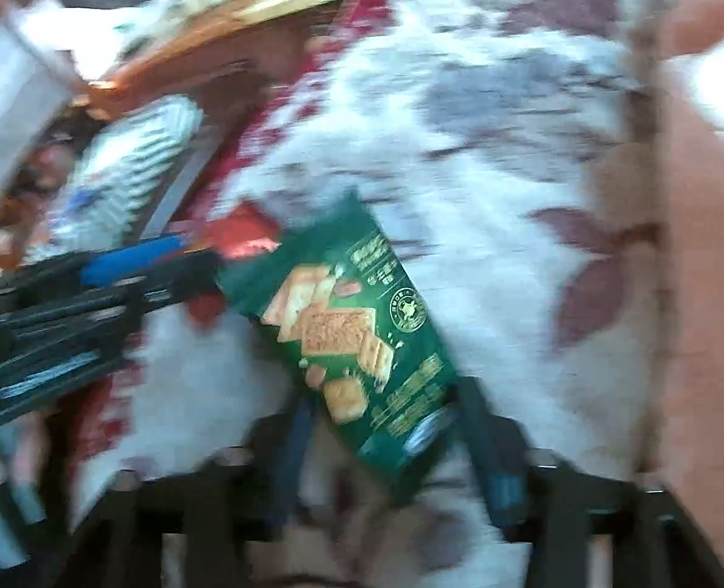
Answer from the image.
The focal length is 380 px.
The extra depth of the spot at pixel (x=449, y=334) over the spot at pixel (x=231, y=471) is eight centimetres.
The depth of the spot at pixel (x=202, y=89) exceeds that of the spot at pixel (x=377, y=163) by seventeen centimetres.
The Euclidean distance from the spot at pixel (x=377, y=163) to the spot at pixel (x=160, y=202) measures twenty centimetres.
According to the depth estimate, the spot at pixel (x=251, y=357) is nineteen centimetres from the camera.
